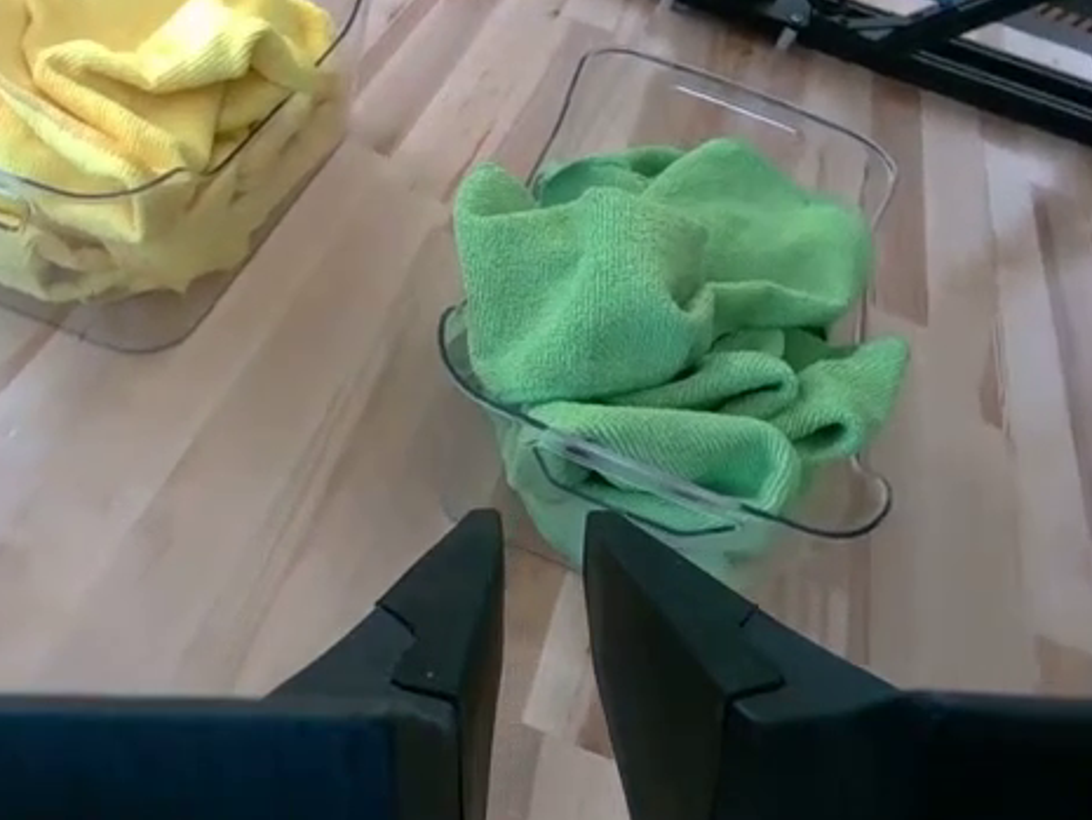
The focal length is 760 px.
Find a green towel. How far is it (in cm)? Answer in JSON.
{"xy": [668, 271], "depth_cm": 27.6}
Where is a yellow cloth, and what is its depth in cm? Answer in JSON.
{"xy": [104, 90], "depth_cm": 29.8}
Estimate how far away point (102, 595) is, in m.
0.30
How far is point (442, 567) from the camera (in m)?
0.08
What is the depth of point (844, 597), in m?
0.35
